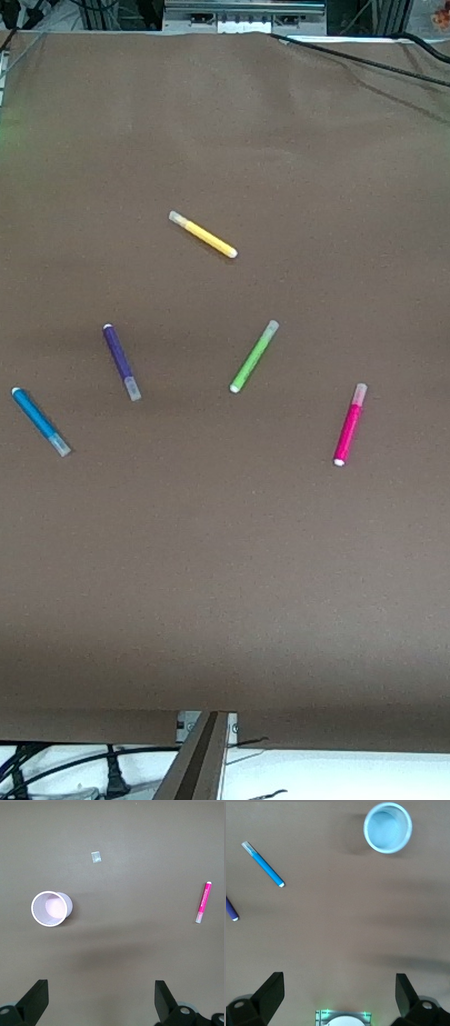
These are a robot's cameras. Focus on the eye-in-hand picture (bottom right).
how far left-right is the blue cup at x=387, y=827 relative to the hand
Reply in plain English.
9.2 cm to the right to line up with the blue cup at x=387, y=827.
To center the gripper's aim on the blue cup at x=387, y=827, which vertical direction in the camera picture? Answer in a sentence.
That's a move up.
